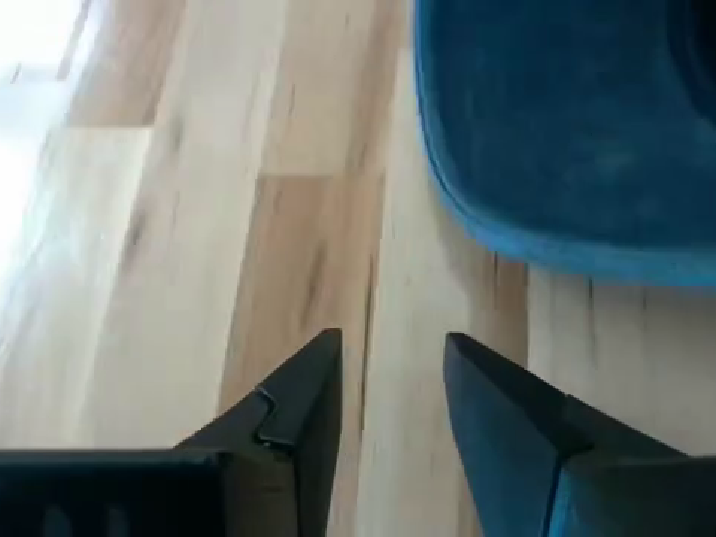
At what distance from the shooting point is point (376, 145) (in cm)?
16.7

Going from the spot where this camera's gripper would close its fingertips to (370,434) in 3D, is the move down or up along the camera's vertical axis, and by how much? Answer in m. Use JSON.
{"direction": "down", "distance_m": 0.029}

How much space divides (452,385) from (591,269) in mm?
54

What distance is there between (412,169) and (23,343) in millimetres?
147

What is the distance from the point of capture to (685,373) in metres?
0.132

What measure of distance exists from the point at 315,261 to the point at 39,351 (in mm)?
101

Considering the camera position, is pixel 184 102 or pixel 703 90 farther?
pixel 184 102

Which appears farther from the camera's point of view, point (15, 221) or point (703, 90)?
point (15, 221)

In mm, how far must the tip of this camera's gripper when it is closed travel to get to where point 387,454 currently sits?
45

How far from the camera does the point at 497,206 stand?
13.9cm

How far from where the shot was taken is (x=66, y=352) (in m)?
0.164

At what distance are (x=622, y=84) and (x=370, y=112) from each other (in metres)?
0.080

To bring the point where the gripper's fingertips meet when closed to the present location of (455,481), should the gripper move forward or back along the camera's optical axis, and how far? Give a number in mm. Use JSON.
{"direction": "forward", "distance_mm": 25}

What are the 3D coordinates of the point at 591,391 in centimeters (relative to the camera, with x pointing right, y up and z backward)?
(6.6, -3.5, -13.5)

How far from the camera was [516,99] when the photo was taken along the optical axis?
0.149 meters

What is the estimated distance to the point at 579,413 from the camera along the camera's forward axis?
6.8cm

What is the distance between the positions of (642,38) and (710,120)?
0.034 metres

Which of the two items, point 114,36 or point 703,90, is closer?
point 703,90

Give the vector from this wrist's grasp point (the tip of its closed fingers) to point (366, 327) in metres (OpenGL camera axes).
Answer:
(-0.008, 0.002, -0.041)

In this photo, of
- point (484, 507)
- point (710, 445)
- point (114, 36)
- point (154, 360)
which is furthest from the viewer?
point (114, 36)

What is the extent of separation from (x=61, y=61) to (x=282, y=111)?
103 millimetres

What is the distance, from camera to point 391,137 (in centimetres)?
16.7

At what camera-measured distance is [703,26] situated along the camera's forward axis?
0.147 meters

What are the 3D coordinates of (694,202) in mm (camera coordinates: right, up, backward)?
(94, 19, -134)

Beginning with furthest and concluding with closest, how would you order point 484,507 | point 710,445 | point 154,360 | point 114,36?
point 114,36 → point 154,360 → point 710,445 → point 484,507

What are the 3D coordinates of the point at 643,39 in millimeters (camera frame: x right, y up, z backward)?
(90, 72, -151)

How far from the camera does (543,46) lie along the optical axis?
153 mm
